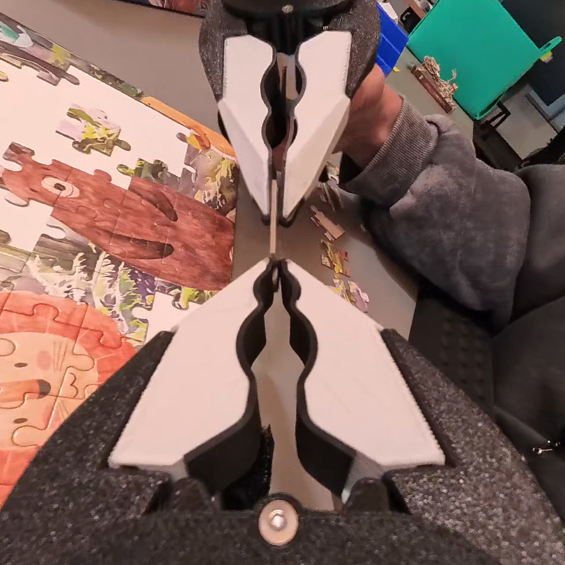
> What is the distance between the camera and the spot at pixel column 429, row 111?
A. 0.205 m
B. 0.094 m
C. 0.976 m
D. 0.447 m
C
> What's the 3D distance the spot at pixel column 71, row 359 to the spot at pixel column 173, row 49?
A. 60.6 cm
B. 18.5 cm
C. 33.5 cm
C
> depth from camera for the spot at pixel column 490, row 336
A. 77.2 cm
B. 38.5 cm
B
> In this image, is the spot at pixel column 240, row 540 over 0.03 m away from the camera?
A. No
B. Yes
B
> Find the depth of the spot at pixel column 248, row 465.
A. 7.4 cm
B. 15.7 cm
A
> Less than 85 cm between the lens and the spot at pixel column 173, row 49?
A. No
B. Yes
B
